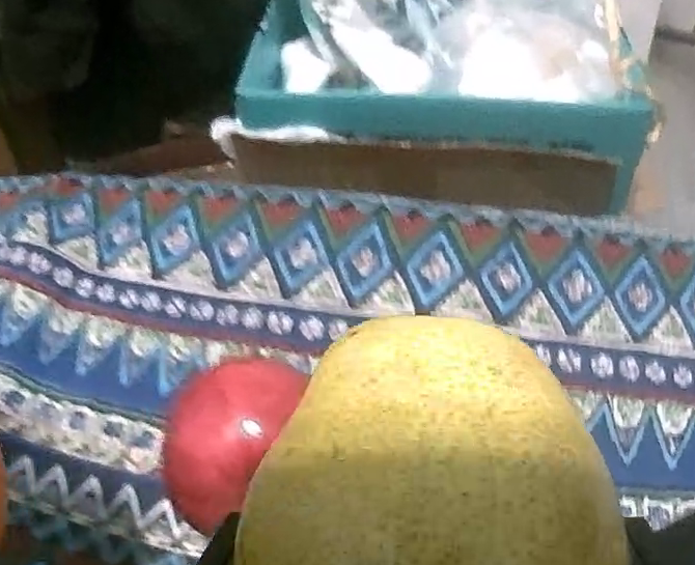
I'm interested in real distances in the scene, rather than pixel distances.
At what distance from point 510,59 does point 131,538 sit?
46.9 cm

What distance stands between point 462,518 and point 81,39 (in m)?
0.678

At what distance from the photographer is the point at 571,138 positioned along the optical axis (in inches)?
19.73

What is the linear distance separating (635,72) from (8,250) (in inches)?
18.35

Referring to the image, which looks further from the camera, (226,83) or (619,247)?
(226,83)

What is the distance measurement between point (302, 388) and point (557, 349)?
0.138m

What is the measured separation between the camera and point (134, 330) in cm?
31.9

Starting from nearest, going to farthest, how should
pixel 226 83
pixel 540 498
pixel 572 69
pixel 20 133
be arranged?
1. pixel 540 498
2. pixel 572 69
3. pixel 226 83
4. pixel 20 133

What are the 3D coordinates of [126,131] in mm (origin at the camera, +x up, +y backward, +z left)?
(228, -893, 329)

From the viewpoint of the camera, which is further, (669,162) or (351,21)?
(669,162)

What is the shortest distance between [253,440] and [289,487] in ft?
0.437

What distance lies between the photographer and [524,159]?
1.711ft

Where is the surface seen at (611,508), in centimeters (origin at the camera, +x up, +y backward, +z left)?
(-3.1, -8.0, -3.7)

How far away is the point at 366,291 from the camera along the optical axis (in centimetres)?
32.5

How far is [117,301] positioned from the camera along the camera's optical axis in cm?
32.9

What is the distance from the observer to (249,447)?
0.215m

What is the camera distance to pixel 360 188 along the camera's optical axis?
556 mm

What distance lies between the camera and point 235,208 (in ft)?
1.166

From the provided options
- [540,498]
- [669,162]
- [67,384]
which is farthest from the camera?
[669,162]

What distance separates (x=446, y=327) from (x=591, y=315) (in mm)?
233

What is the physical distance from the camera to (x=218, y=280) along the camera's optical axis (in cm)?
33.6

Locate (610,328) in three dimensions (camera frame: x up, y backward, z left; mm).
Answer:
(-21, -301, -131)
